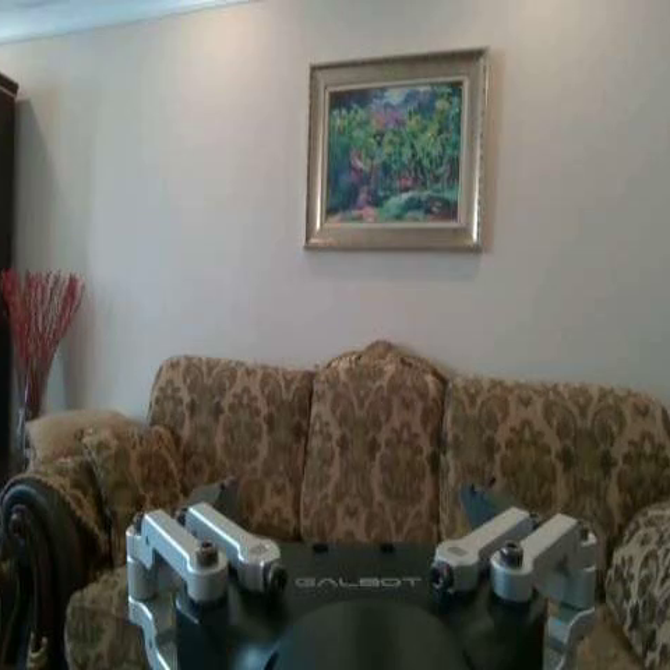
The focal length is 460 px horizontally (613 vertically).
Question: Not the length, the width: how wide is the framed painting (meters)?
Answer: 0.80 m.

Question: which is nearer, the framed painting or the sofa
Answer: The sofa.

